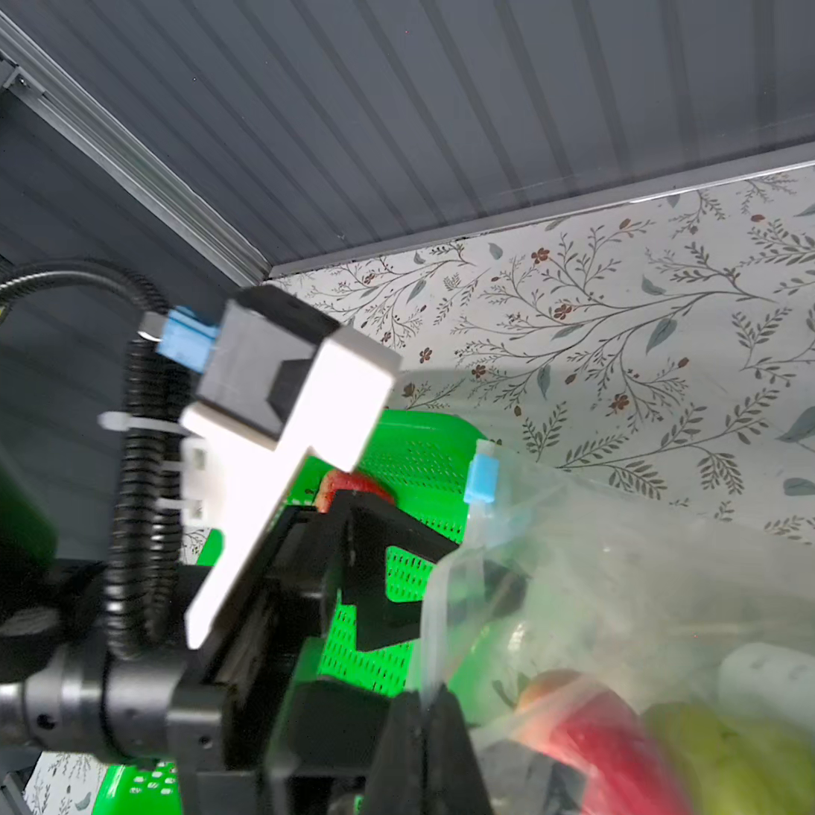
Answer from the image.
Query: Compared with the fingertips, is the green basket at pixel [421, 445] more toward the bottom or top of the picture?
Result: Top
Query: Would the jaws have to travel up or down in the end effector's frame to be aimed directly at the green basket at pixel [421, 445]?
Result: Down
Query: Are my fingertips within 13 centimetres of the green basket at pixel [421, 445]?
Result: No
